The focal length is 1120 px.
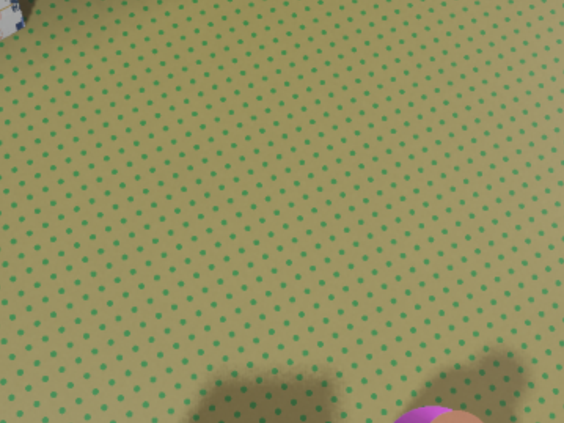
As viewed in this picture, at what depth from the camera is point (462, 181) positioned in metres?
0.700

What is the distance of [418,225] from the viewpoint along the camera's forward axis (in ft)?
2.254

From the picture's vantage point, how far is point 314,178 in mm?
694

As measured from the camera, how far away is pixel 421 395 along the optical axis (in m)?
0.649

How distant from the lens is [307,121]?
708 millimetres

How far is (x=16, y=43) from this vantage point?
0.714m
